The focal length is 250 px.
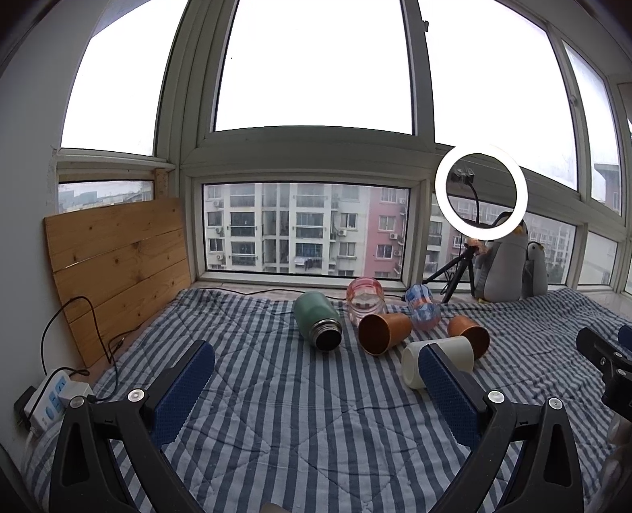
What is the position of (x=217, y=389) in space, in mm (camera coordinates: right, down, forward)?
(-141, 188, 297)

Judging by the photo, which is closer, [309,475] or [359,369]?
[309,475]

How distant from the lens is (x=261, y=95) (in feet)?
2.019

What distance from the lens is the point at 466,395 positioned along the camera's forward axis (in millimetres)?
63

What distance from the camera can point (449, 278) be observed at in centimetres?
64.1

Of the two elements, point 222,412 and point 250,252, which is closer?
point 222,412

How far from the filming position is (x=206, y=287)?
2.314ft

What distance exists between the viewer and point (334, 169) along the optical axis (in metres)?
0.637

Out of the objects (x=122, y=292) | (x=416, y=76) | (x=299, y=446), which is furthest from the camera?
(x=416, y=76)

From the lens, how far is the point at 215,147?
0.630 m

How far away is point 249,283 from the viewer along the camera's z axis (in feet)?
2.424

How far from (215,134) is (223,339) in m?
0.570

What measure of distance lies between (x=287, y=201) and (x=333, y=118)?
0.929 ft

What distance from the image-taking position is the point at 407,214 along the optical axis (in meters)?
0.709

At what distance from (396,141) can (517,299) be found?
2.038 feet

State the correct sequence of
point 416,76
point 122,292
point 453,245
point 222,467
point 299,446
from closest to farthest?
point 222,467 → point 299,446 → point 122,292 → point 416,76 → point 453,245

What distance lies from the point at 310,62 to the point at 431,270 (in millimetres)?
754

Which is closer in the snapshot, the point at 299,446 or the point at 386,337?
the point at 299,446

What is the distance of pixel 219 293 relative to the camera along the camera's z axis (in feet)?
1.930

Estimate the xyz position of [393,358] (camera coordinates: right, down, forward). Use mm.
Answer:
(134, 175, 386)

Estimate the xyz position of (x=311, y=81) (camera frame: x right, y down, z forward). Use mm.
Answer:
(-13, -518, 599)

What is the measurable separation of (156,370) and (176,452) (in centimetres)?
17.0

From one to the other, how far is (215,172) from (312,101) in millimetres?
350
